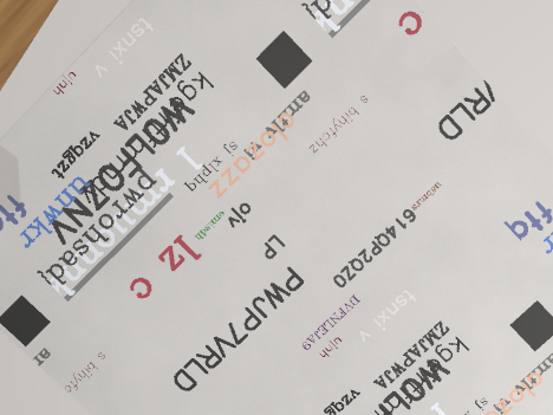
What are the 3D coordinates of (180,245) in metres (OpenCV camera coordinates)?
(-0.039, 0.015, 0.236)

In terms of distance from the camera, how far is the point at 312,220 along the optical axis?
23.4 centimetres

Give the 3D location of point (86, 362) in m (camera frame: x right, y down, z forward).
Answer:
(-0.079, 0.064, 0.242)

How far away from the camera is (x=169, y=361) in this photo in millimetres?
242

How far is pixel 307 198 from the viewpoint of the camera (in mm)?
233

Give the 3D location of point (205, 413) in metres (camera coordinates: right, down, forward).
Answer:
(-0.030, 0.087, 0.244)

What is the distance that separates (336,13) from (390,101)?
3.9 cm

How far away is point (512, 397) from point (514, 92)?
126mm

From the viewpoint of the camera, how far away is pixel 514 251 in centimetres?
23.5

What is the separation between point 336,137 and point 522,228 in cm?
8.4

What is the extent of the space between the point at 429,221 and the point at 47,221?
0.503 ft

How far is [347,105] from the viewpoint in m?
0.23

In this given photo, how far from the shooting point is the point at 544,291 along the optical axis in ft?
0.78

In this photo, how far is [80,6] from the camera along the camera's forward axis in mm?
226

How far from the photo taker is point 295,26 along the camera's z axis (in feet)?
0.74

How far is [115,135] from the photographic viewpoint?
0.23m
